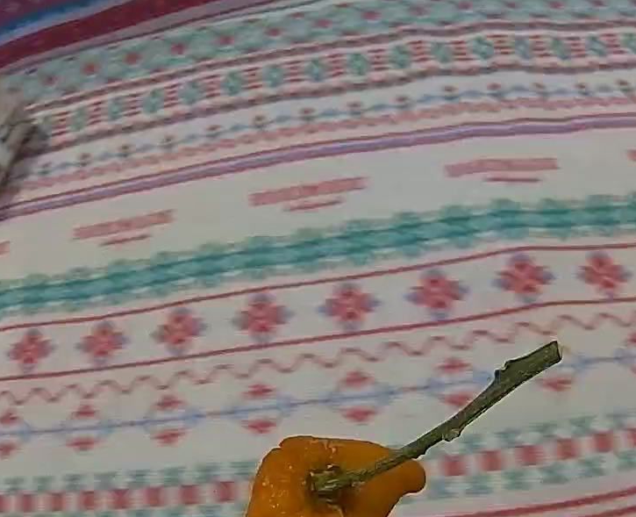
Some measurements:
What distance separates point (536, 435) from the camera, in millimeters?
163
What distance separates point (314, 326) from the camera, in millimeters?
192
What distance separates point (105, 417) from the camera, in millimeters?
189
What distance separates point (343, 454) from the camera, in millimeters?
107
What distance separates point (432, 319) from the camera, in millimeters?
186
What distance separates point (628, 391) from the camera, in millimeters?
164
